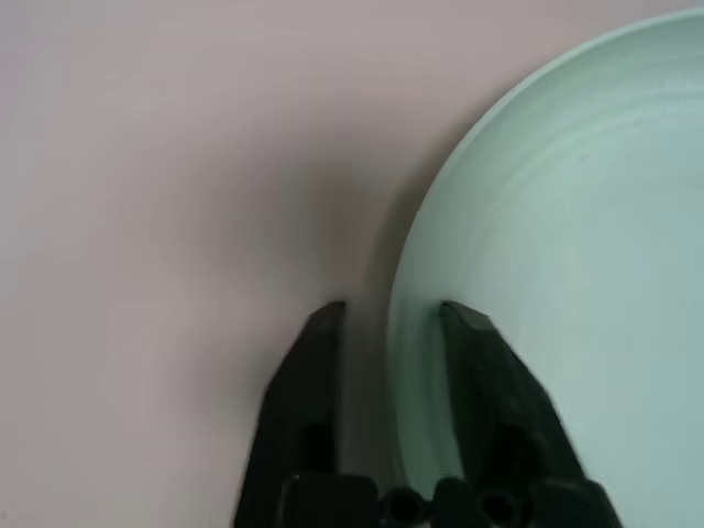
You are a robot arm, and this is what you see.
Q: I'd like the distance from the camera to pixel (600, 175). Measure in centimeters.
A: 11.8
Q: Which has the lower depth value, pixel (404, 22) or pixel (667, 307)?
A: pixel (667, 307)
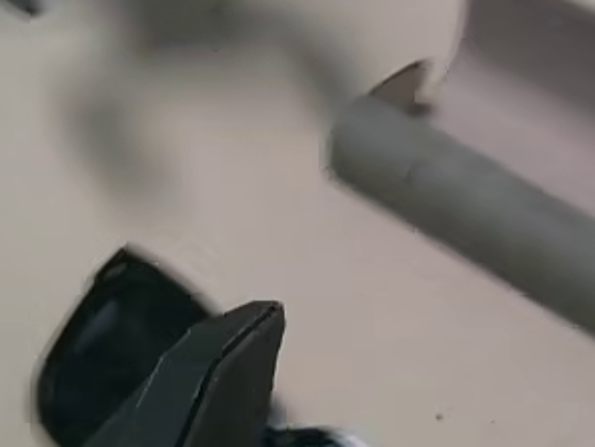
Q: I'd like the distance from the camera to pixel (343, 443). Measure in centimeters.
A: 19.4
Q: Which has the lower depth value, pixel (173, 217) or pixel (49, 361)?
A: pixel (49, 361)
